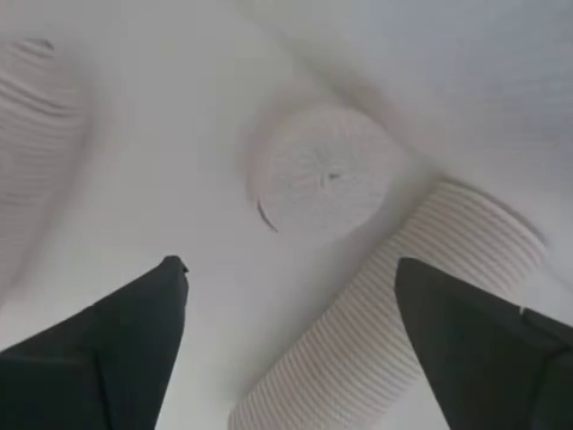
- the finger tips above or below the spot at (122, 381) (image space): above
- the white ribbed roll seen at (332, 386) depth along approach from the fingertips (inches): 1.0
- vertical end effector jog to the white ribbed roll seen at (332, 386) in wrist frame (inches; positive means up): -2.5
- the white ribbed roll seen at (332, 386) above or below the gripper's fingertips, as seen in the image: below
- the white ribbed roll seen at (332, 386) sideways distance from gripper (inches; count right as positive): +0.8
